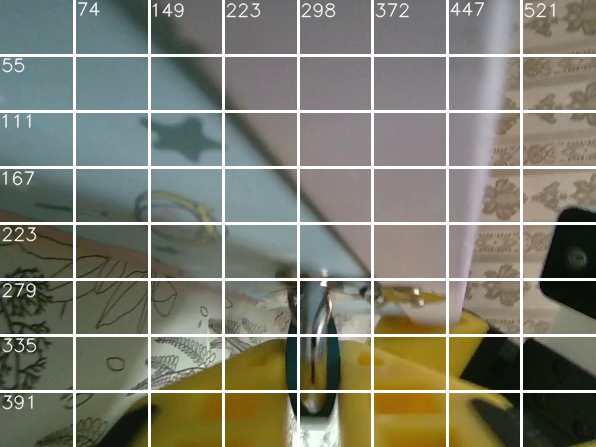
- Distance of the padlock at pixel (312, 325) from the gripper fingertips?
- 1.9 centimetres
